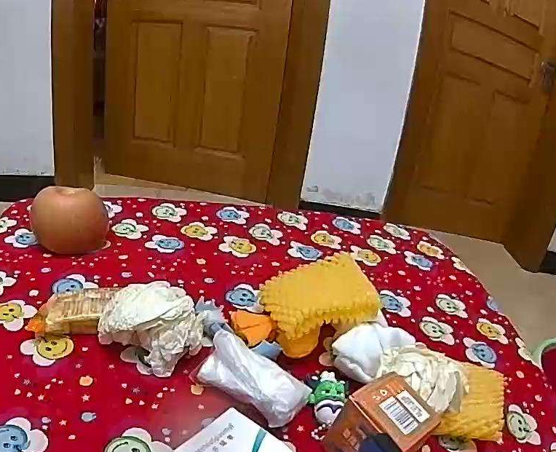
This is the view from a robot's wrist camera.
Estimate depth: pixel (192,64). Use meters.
About 1.78 metres from the camera.
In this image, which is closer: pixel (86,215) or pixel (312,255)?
Pretty sure it's pixel (86,215).
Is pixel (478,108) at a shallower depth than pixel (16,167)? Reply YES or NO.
NO.
